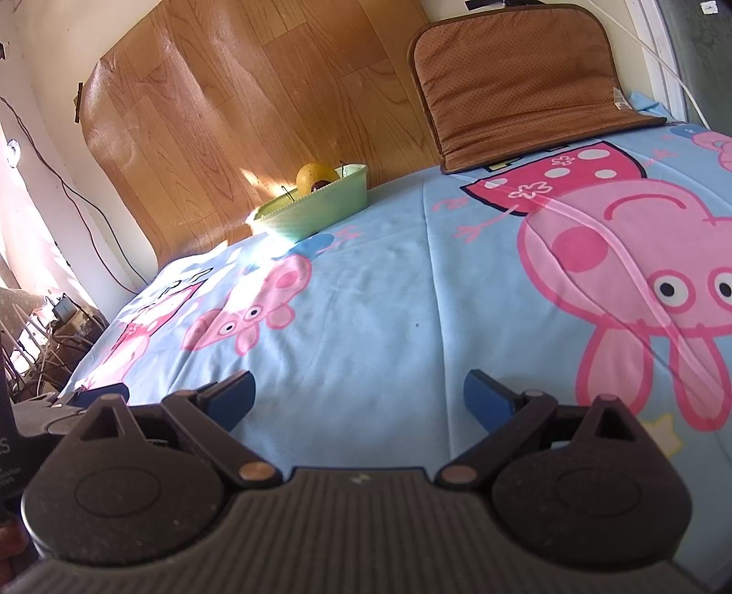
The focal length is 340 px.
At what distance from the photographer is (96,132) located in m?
0.558

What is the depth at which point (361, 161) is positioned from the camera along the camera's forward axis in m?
0.582

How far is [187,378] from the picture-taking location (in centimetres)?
27.5

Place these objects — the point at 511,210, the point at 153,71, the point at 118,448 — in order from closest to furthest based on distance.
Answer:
the point at 118,448, the point at 511,210, the point at 153,71

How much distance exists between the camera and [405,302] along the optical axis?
230mm

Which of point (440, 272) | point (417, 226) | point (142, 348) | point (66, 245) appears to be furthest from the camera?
point (66, 245)

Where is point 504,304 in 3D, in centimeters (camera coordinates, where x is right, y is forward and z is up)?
(8.6, 18.7, -0.7)

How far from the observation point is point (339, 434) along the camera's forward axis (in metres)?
0.165

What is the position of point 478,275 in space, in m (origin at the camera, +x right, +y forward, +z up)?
(0.081, 0.218, 0.012)

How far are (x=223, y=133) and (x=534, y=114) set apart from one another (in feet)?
1.847

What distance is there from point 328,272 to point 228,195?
442 millimetres

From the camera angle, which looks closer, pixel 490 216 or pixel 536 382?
pixel 536 382

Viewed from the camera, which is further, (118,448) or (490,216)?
(490,216)

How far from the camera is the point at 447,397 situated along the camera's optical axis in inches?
6.14

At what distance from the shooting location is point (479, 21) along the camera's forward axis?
0.390 m

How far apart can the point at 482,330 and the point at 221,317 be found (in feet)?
0.911

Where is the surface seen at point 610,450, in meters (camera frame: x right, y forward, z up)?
(0.054, 0.052, -0.034)

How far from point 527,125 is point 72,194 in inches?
41.05

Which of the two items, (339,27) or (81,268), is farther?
(81,268)

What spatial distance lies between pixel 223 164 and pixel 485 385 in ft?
2.146

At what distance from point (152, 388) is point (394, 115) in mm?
538

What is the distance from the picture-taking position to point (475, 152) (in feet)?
1.468

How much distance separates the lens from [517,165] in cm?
35.9
